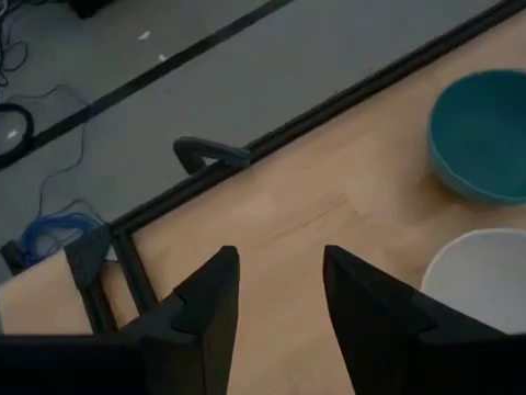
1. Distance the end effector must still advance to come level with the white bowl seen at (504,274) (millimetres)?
203mm.
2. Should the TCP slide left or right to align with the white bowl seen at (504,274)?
Right.
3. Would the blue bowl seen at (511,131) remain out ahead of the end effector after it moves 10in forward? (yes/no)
Yes.
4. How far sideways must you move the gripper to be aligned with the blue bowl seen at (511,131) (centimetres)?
Right 27.9cm.
